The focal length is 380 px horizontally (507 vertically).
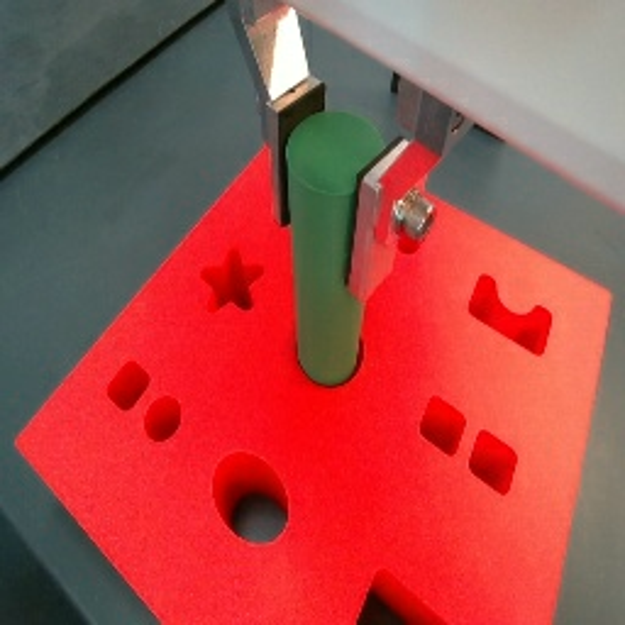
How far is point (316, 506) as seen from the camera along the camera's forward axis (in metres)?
0.165

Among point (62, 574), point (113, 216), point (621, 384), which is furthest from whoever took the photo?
point (113, 216)

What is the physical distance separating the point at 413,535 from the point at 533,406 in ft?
0.255

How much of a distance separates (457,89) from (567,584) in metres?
0.209

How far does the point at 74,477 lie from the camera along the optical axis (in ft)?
0.567

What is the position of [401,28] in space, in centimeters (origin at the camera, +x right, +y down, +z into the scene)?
(1.9, -4.2, 7.3)

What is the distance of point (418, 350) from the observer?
198mm

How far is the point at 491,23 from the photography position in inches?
2.54

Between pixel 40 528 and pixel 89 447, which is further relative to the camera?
pixel 40 528

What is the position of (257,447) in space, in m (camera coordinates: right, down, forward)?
(-0.022, 0.046, 0.177)

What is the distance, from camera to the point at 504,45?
0.210 feet

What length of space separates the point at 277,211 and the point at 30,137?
336 millimetres

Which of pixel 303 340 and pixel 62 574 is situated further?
pixel 62 574

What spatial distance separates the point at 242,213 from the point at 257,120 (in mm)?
160

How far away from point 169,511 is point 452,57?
163mm

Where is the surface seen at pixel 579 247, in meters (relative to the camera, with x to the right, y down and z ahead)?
(0.212, -0.039, 0.292)

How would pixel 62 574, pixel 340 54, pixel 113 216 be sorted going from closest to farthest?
pixel 62 574, pixel 113 216, pixel 340 54

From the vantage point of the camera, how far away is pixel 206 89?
1.311 ft

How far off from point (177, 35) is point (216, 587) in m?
0.462

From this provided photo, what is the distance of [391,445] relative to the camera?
17.6 centimetres

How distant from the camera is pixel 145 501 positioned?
0.549 ft

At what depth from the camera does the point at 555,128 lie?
2.46 inches

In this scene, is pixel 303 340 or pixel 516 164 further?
pixel 516 164
